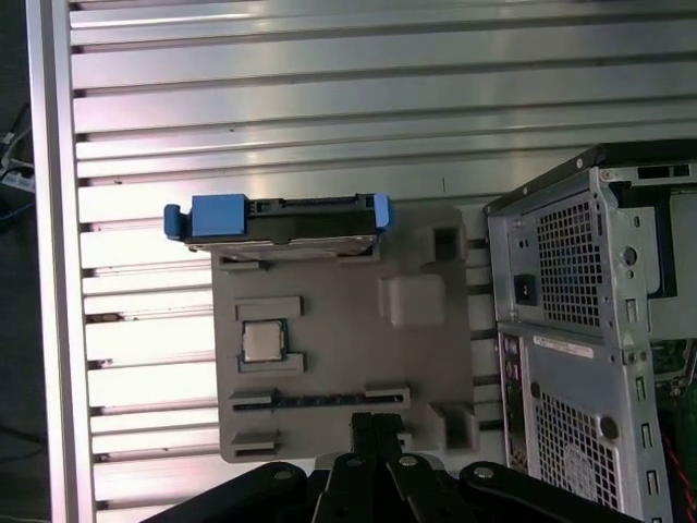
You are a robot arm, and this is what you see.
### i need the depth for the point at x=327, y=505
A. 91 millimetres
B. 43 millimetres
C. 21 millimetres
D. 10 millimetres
A. 91 millimetres

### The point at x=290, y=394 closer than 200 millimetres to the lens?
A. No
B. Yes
A. No

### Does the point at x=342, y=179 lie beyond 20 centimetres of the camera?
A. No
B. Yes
B. Yes

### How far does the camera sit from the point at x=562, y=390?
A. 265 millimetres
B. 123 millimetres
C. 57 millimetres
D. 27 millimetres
A. 265 millimetres

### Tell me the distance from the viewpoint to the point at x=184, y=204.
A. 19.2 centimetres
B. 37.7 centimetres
B. 37.7 centimetres

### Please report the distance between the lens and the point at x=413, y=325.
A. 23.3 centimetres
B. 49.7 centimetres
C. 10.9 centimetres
A. 23.3 centimetres

